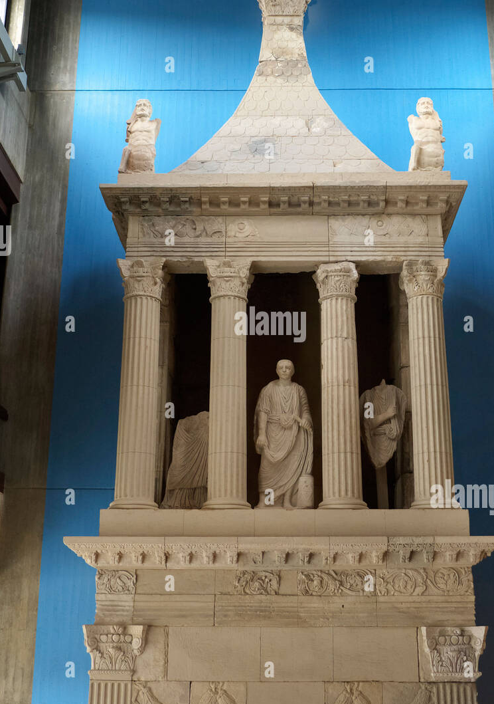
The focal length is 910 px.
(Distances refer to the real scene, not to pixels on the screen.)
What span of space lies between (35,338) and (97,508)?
401cm

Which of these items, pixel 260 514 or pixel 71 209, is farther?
pixel 71 209

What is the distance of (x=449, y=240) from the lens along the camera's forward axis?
20135mm

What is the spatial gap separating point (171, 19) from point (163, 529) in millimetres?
13015

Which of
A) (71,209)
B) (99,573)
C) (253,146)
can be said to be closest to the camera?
(99,573)

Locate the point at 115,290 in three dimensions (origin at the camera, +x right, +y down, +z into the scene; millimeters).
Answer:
(-2892, -1341, 20008)

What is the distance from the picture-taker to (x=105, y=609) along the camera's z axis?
14.0 m

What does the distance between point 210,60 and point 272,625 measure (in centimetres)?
1339

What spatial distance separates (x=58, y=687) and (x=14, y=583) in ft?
7.24

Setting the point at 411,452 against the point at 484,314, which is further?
the point at 484,314

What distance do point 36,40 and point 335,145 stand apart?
900 cm

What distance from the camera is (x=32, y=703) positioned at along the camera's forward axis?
57.6 ft

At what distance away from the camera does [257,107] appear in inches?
690

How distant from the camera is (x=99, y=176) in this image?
20781mm

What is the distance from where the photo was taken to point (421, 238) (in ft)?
52.2

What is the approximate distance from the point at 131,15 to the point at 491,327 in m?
11.2

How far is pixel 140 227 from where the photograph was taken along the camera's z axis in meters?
16.1

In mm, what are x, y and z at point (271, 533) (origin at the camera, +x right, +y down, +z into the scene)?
(393, 2855, 14272)

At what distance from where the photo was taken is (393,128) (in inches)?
818

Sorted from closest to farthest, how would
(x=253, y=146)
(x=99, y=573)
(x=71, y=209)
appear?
1. (x=99, y=573)
2. (x=253, y=146)
3. (x=71, y=209)

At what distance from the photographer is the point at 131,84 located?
838 inches

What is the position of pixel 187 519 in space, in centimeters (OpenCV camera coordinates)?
(-94, 265, 1439)

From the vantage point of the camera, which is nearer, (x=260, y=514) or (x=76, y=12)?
(x=260, y=514)
